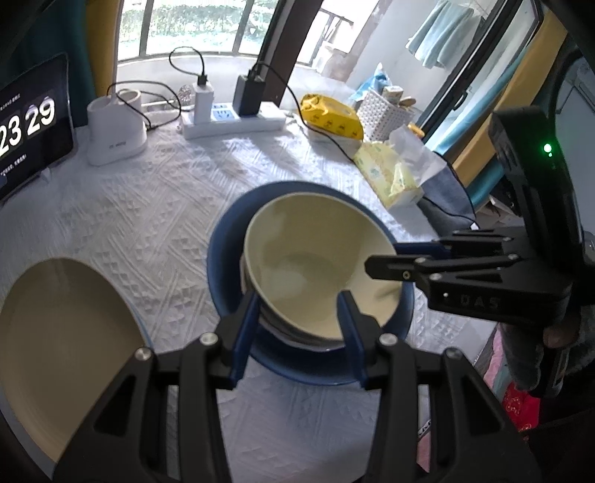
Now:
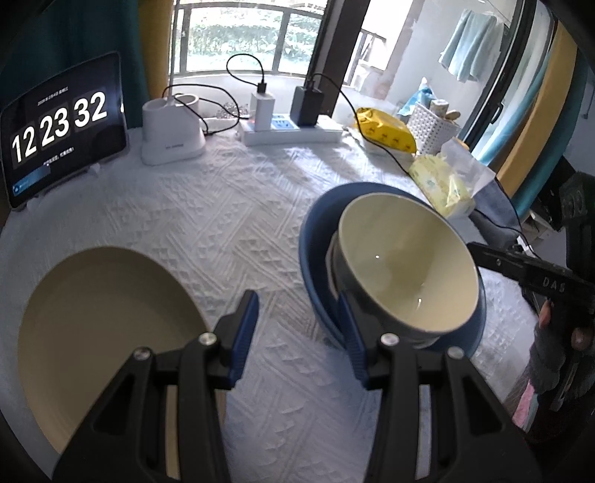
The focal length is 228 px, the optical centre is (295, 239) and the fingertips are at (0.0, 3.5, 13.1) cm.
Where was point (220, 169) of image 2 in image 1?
[158, 167]
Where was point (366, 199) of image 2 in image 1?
[280, 202]
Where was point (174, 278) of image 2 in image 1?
[111, 283]
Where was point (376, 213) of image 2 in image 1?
[292, 214]
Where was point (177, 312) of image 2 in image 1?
[117, 314]
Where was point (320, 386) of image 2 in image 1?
[250, 378]
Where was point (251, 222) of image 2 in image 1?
[183, 221]
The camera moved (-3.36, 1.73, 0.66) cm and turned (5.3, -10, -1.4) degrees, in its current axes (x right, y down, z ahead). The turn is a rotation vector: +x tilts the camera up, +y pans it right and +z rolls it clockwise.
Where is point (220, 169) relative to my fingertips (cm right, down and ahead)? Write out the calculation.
Same point in image 1: (158, 167)
Lens distortion: too large to triangulate
Estimated depth: about 28.6 cm
Right of the camera: about -10.2 cm
Down from the camera: about -9.4 cm
From the fingertips = (right, down, depth) - fingertips = (-10.2, -9.4, 28.6) - (0.0, 3.5, 13.1) = (-10.2, -12.9, 15.5) cm
Between the fingers? no
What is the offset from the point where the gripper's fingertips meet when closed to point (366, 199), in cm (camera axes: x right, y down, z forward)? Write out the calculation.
Same point in image 1: (280, 202)
Lens distortion: too large to triangulate
Estimated depth: about 16.6 cm
Right of the camera: about 5.4 cm
Down from the camera: about -3.0 cm
From the fingertips = (right, down, depth) - fingertips = (5.4, -3.0, 16.6) - (0.0, 3.5, 13.1) = (5.4, -6.5, 3.5) cm
Between the fingers? no
